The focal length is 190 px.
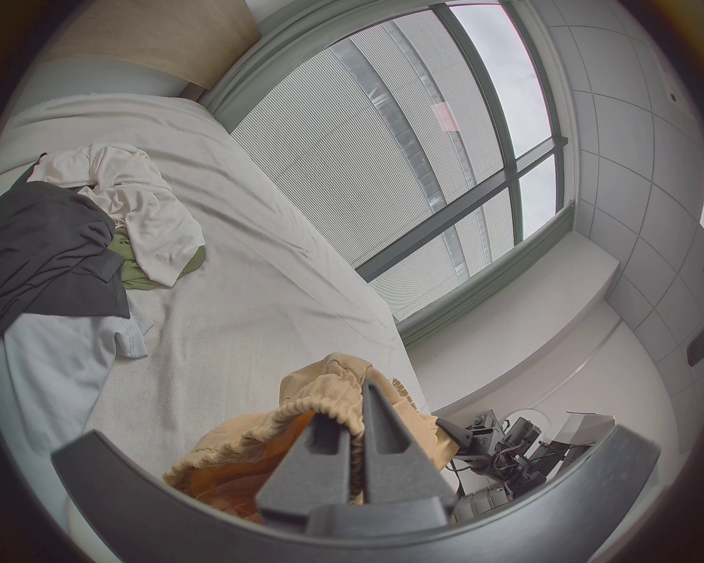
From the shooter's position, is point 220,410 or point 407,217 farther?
point 407,217

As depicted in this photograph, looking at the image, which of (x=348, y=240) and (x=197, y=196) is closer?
(x=197, y=196)

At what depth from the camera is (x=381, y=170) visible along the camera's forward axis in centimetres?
113.6

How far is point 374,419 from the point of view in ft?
0.200

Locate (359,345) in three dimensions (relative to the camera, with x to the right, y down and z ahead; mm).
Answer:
(33, 244, 699)

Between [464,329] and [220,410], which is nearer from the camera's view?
[220,410]

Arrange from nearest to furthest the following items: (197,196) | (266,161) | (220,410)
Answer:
(220,410), (197,196), (266,161)

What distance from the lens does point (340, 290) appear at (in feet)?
2.855

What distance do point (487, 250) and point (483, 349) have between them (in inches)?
39.05

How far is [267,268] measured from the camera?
483 mm

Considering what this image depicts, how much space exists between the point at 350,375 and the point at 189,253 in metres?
0.349

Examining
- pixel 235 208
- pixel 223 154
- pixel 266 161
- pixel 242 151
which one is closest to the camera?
pixel 235 208

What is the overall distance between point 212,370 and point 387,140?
4.486 ft

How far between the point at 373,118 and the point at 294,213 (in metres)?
0.765

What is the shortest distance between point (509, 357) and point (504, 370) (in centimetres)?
13.4

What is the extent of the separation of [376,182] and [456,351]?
69.42 inches

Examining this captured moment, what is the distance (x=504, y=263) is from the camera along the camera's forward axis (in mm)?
1569

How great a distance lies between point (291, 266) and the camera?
0.601 m

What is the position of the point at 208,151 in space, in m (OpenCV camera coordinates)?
(-0.506, -0.461, 0.489)

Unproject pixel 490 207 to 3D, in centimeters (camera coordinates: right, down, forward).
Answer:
(119.4, -63.2, 133.6)

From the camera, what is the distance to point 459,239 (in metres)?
1.473

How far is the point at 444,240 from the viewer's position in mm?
1451

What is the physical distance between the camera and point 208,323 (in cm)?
26.0
